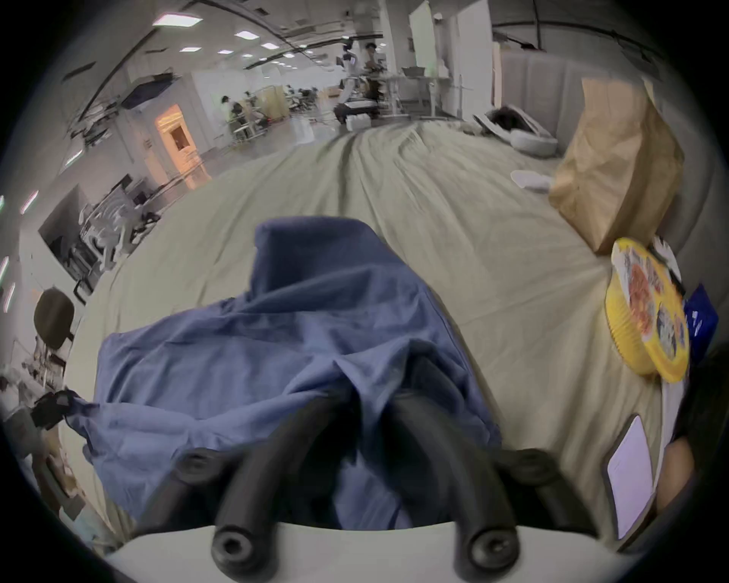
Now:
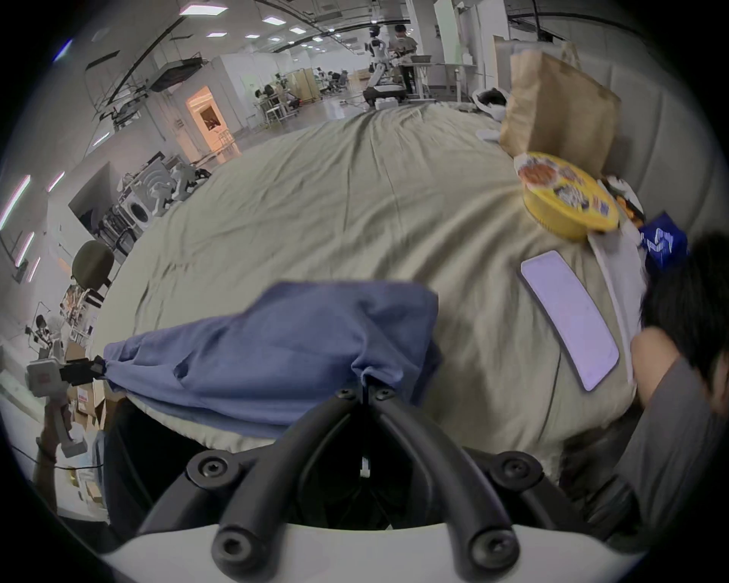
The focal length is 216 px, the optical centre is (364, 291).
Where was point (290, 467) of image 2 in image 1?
on the gripper
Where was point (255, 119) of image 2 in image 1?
[223, 139]
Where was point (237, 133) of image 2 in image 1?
[205, 154]
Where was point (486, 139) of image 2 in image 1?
[528, 188]
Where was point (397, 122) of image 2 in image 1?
[392, 149]
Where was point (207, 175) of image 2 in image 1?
[156, 219]
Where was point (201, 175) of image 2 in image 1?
[148, 219]
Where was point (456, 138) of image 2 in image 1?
[491, 185]
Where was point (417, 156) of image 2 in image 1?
[453, 230]
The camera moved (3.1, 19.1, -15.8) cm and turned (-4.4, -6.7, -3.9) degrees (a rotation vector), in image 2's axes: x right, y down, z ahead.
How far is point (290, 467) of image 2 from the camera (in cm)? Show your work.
In image 1: it moves with the camera, so can't triangulate
Estimated depth ≈ 4.8 cm
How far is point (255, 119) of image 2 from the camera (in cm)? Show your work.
In image 1: (223, 139)
Lens distortion: too large to triangulate
Estimated depth ≈ 443.9 cm
